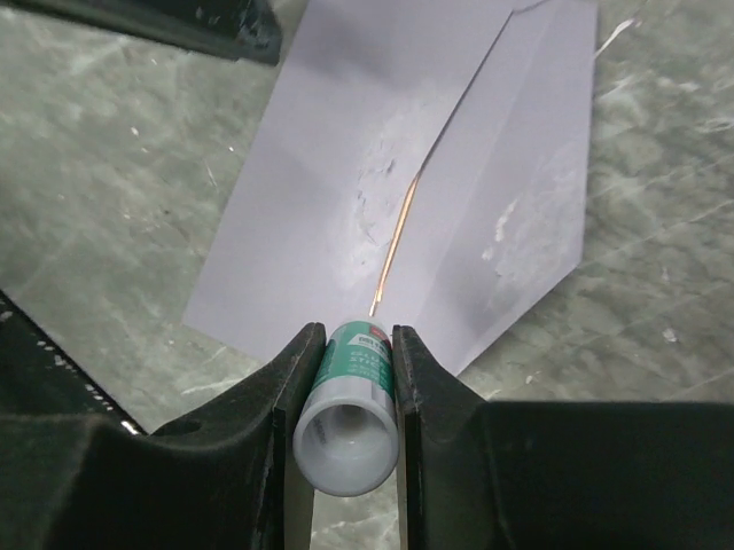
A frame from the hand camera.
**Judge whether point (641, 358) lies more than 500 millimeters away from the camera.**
No.

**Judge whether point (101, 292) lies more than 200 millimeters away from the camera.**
Yes.

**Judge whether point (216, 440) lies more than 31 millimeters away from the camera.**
Yes.

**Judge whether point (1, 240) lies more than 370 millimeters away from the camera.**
No.

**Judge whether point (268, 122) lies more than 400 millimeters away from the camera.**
No.

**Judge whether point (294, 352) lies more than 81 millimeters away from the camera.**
Yes.

